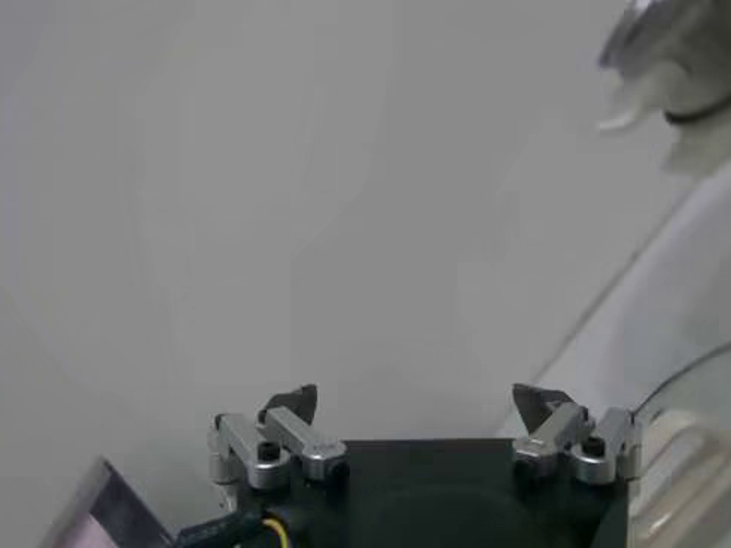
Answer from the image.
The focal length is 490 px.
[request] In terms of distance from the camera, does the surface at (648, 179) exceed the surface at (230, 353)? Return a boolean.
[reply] False
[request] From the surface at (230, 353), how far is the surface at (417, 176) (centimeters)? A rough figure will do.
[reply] Just about 38 centimeters.
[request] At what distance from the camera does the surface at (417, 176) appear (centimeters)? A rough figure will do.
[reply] It's about 66 centimeters away.
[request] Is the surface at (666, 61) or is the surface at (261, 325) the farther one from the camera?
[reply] Farther: the surface at (261, 325)
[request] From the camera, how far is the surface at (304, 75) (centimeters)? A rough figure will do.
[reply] About 66 centimeters from the camera.
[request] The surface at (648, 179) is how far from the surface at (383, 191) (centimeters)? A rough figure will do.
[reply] 35 centimeters or so.
